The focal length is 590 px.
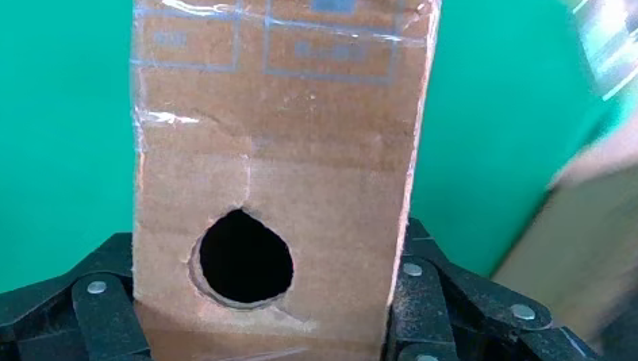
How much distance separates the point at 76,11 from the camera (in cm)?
49.5

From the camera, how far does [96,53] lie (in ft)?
1.62

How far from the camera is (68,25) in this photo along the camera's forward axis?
495 millimetres

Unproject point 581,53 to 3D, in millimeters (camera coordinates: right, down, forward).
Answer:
(198, -97, 478)

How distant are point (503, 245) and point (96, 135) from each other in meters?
0.35

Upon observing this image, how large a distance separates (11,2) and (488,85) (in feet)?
1.36

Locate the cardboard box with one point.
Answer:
(283,115)

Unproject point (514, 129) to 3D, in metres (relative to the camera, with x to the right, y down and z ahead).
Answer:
(0.148, -0.039, 0.478)

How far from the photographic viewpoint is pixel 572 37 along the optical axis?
0.48m

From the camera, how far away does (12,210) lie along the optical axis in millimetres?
491

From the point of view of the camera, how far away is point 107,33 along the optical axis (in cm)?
49.3

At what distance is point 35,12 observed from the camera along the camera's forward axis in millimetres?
497

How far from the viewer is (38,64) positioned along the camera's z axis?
496 mm
